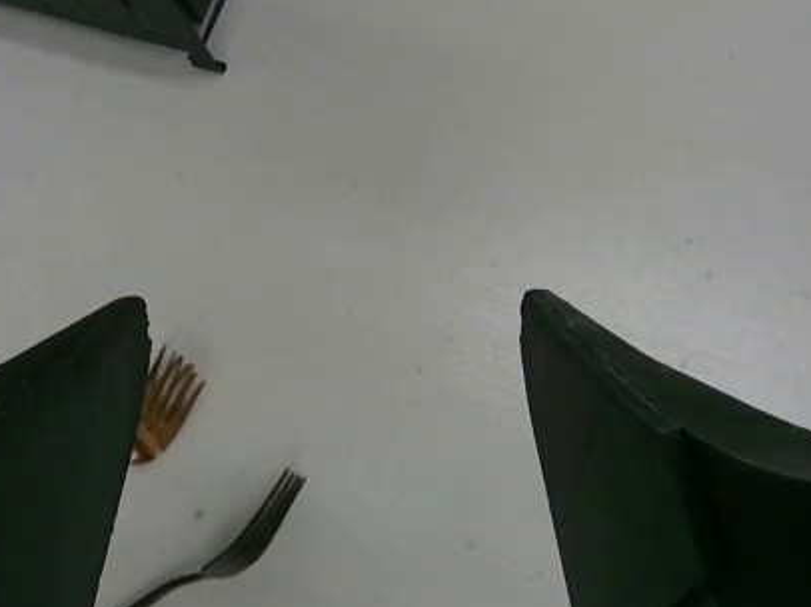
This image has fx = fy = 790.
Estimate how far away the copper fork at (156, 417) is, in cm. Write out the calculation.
Real span ≈ 5.2 cm
Edges: (136, 459), (185, 361)
Apparent span = √((185 - 136)² + (459 - 361)²) = 110 px
Distance from the camera = focal length × real span / apparent span = 790 × 5.2 / 110 = 37.3 cm
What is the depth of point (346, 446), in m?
0.378
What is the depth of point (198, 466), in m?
0.384
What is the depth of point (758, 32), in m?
0.408
